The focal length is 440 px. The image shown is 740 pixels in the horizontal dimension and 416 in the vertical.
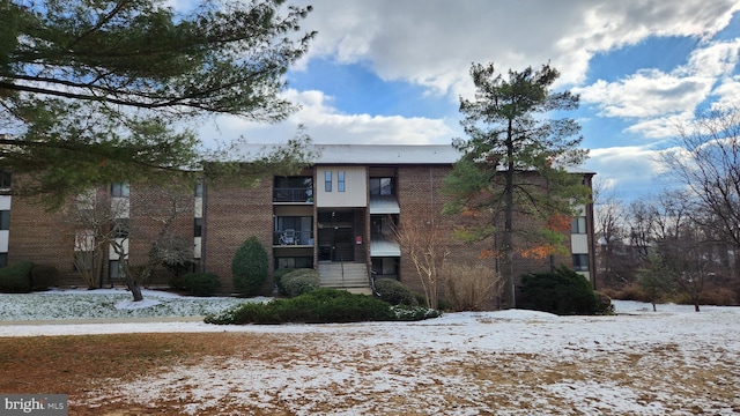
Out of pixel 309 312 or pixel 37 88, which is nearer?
pixel 37 88

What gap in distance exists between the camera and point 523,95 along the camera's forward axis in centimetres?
1605

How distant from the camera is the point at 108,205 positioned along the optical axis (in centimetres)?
2178

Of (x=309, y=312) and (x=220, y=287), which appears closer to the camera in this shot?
(x=309, y=312)

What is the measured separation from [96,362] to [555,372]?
6.49 meters

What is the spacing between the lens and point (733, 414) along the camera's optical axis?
417 centimetres

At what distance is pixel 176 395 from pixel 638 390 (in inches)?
197

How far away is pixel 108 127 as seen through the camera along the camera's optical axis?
7586 millimetres

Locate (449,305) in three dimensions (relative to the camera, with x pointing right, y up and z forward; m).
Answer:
(2.75, -3.40, 15.41)

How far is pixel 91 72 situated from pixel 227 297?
18.1 m

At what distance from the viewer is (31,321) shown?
1499 centimetres

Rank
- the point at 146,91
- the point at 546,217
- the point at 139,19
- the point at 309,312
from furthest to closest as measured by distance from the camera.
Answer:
the point at 546,217, the point at 309,312, the point at 146,91, the point at 139,19

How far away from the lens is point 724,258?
3272 cm

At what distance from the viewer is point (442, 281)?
16.5 meters

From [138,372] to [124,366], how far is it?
56 centimetres

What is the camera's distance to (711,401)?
452 centimetres

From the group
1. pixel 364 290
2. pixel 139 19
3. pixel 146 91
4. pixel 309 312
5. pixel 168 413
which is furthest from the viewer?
pixel 364 290

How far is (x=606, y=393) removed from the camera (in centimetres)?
474

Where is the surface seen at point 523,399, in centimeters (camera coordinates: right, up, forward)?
(158, -197, 455)

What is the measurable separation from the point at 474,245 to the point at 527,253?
24.4 feet

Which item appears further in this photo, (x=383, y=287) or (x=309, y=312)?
(x=383, y=287)

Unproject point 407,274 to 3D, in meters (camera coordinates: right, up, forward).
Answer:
(2.14, -3.78, 25.17)

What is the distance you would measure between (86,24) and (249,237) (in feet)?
64.8
